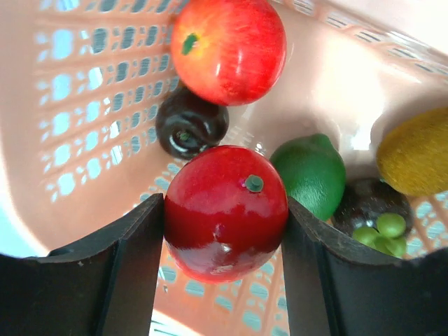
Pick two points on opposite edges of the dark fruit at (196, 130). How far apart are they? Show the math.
Real size ≈ 5.6 cm
Edges: (159, 109), (218, 142)
Apparent size = √((218 - 159)² + (142 - 109)²) = 68 px
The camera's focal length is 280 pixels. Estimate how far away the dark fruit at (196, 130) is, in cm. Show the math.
Distance from the camera = focal length · real size / apparent size = 280 · 5.6 / 68 = 23.1 cm
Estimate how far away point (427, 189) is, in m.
0.195
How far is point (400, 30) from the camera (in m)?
0.193
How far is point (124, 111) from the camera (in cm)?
21.0
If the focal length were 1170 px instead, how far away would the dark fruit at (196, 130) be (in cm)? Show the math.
Distance from the camera = focal length · real size / apparent size = 1170 · 5.6 / 68 = 96.4 cm
